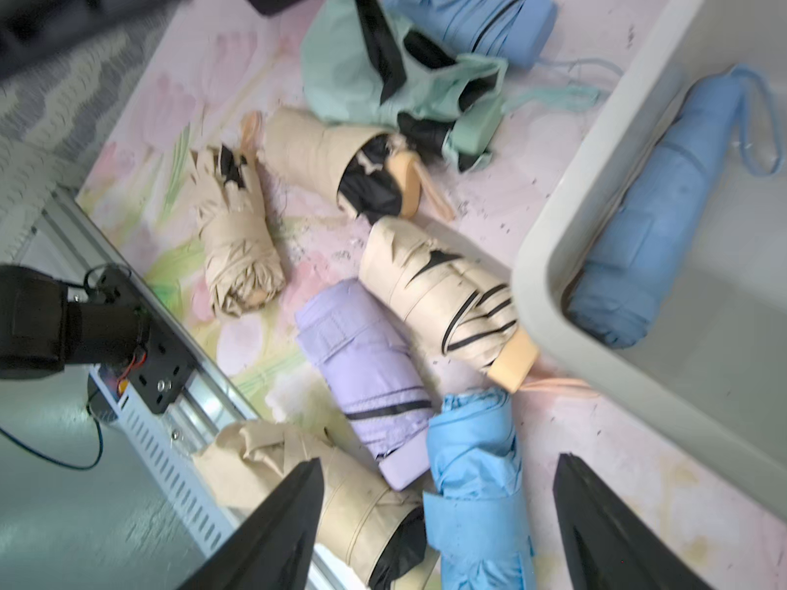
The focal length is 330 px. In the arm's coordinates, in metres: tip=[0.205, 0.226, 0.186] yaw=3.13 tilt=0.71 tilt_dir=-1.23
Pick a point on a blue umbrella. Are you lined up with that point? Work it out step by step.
Blue umbrella: at (477, 513)
Where the gripper would land if it went straight down: (492, 412)
Offset right in the picture ≈ -0.009 m
Offset up in the picture ≈ -0.054 m
Picture right, in the arm's axes = (cos(yaw), sin(yaw)) = (cos(3.13), sin(3.13)) = (-1.000, 0.012)
Picture up, in the arm's axes = (-sin(yaw), cos(yaw)) = (-0.012, -1.000)
Move = offset right · picture right + offset up · picture up = -0.009 · (-1.000, 0.012) + (-0.054) · (-0.012, -1.000) = (0.010, 0.054) m
Goal = tip + move = (0.205, 0.226) + (0.010, 0.054) = (0.215, 0.280) m
Length of the move = √(0.010² + 0.054²) = 0.055 m
Lined up (within 0.02 m)? 0.055 ≥ 0.02, so no
